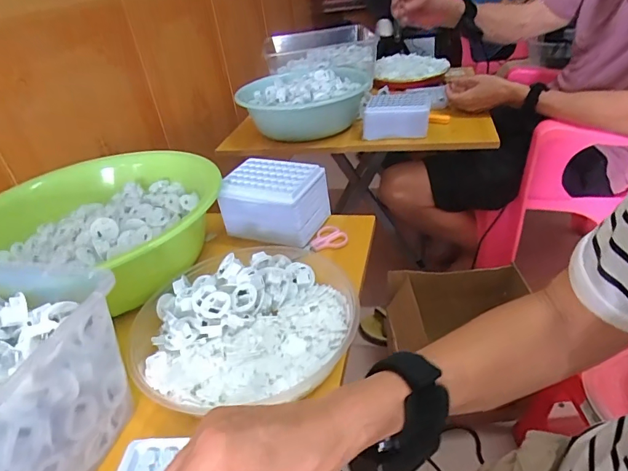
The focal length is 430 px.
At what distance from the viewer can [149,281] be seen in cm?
60.9

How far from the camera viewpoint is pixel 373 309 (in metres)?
1.14

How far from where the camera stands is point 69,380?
32.1cm

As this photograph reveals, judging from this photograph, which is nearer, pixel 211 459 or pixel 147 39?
pixel 211 459

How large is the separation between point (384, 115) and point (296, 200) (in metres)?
0.40

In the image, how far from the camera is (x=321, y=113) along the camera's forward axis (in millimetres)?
886

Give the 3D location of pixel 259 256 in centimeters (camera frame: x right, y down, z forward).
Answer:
(-6.3, 2.4, 50.4)

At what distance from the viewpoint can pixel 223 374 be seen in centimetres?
39.4

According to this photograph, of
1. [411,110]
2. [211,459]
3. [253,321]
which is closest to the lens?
[211,459]

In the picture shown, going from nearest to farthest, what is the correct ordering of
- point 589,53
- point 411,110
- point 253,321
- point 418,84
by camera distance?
point 253,321, point 411,110, point 589,53, point 418,84

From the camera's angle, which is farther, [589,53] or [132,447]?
[589,53]

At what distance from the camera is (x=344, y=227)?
0.63 meters

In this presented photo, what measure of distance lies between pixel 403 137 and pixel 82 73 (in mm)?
689

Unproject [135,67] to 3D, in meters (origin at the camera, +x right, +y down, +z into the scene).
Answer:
(-0.411, -0.386, 0.990)

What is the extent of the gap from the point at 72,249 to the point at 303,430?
1.381ft

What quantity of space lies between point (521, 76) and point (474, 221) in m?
0.50

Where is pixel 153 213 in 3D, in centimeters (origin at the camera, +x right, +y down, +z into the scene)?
(-23.1, -3.2, 61.9)

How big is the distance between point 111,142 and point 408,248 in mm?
855

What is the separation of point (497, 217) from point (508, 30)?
45.2 cm

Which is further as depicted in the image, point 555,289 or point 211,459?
point 555,289

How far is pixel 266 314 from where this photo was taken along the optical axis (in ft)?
1.58

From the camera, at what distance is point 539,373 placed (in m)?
0.32

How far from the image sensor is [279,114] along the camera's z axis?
849 millimetres
